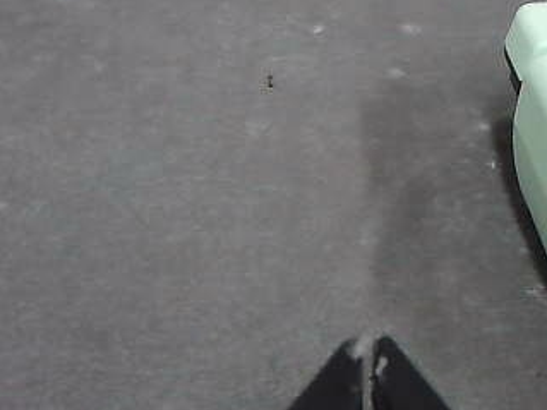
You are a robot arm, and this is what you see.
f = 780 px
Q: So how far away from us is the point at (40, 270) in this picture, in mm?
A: about 326 mm
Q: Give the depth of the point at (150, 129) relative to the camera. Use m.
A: about 0.415 m
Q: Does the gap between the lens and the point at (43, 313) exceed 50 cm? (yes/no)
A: no
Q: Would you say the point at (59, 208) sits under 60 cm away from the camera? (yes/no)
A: yes
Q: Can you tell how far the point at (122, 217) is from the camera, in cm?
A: about 35.3 cm
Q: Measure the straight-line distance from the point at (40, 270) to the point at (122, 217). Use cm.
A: about 4.3 cm
